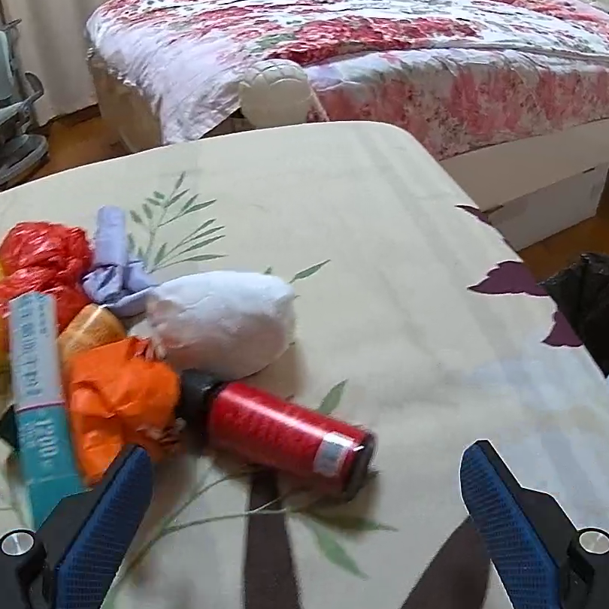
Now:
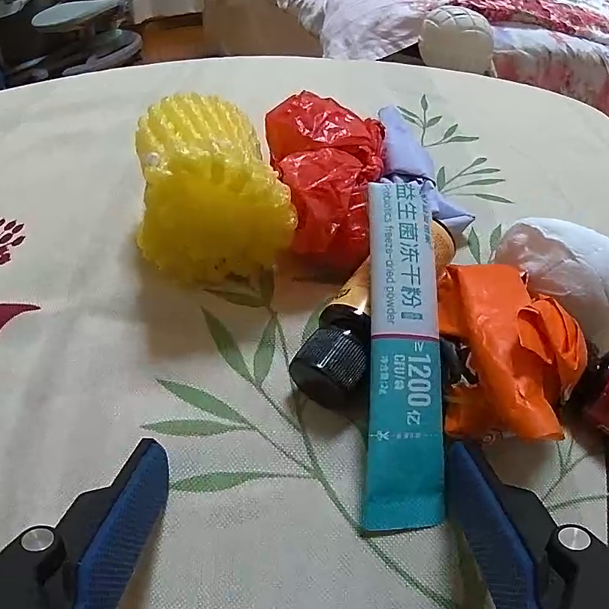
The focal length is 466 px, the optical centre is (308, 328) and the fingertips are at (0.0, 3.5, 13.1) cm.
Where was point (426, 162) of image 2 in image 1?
[128, 247]
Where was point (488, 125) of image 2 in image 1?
[236, 183]
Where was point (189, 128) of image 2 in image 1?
out of view
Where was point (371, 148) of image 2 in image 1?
[64, 255]
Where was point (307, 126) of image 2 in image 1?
[11, 255]
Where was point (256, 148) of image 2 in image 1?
out of view
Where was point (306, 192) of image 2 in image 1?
[0, 310]
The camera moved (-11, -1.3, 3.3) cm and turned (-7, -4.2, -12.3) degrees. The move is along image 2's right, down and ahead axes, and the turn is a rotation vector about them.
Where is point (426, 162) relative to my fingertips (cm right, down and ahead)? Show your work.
In image 1: (128, 247)
Lens distortion: too large to triangulate
Depth by eye ≈ 17.6 cm
Right of the camera ≈ 4.8 cm
Down from the camera ≈ -6.8 cm
Offset = (right, down, depth) − fingertips = (4.8, -6.8, 17.6) − (0.0, 3.5, 13.1) = (4.8, -10.3, 4.5) cm
If I closed now, would that point be between the fingertips? no
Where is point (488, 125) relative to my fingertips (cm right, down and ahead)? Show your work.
In image 1: (236, 183)
Lens distortion: too large to triangulate
Depth by eye ≈ 24.3 cm
Right of the camera ≈ 10.7 cm
Down from the camera ≈ -12.1 cm
Offset = (right, down, depth) − fingertips = (10.7, -12.1, 24.3) − (0.0, 3.5, 13.1) = (10.7, -15.6, 11.2) cm
If I closed now, would that point be between the fingertips? no
